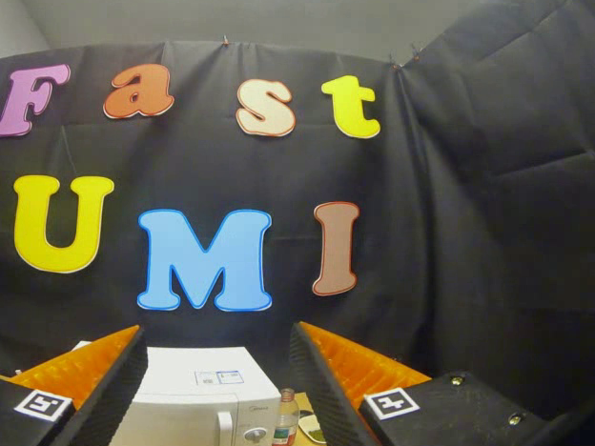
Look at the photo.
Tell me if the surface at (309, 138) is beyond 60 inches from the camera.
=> No
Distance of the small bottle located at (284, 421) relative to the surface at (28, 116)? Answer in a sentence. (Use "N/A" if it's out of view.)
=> The segment joining the surface at (28, 116) and the small bottle located at (284, 421) has a length of 46.2 inches.
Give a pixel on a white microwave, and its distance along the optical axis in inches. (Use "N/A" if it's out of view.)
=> (196, 417), 15.5 inches
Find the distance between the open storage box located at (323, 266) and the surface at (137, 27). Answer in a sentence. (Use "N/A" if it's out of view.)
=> N/A
